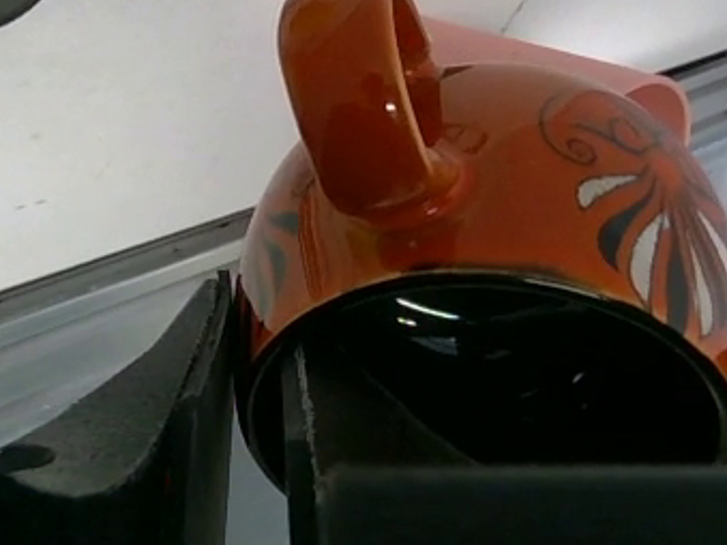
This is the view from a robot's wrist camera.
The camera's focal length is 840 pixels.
[request] In this picture, how far from the camera is pixel (239, 155)? Measure in meters.
[reply] About 0.361m.
[request] How far into the scene is pixel (303, 258), counting from the camera? Measure in meters.
[reply] About 0.115m.
[request] checking depth order, pixel (9, 322) or pixel (142, 385) nearer the camera?
[reply] Pixel (142, 385).
[request] Pixel (577, 230) is how far from the camera? Measure in meters.
[reply] About 0.106m.
